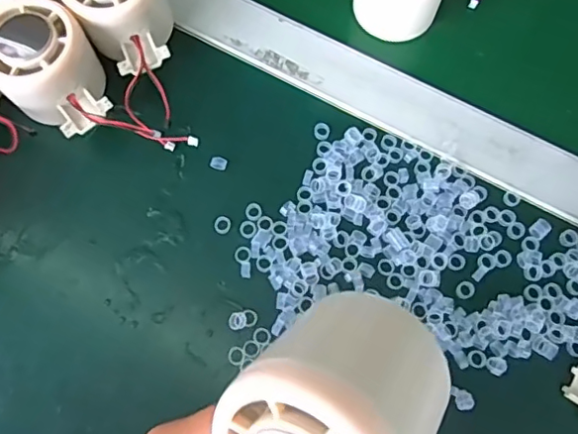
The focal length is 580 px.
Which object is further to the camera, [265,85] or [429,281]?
[265,85]

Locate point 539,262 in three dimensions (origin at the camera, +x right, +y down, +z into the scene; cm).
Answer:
(14.3, 2.5, 32.6)

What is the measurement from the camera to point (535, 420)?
0.304 m

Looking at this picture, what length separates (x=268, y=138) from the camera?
34.9cm

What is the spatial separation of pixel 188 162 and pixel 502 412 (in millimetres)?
222

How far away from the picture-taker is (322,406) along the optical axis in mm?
148

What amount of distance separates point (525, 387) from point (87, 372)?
9.15 inches

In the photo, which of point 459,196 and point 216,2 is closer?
point 459,196

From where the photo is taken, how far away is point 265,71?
0.361 m

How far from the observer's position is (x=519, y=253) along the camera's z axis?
1.077 ft

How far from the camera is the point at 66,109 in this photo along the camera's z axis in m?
0.330

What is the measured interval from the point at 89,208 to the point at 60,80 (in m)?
0.074

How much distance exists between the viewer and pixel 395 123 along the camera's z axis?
35.0 cm

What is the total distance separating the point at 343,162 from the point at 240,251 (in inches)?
3.14

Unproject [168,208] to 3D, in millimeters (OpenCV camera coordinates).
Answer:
(-70, -5, 339)

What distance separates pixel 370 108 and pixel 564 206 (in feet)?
0.422

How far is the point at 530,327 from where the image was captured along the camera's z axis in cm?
31.4

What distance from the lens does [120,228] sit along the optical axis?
1.099ft

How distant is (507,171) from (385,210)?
0.258ft

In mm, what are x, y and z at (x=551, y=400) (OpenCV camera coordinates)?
(139, 97, 306)
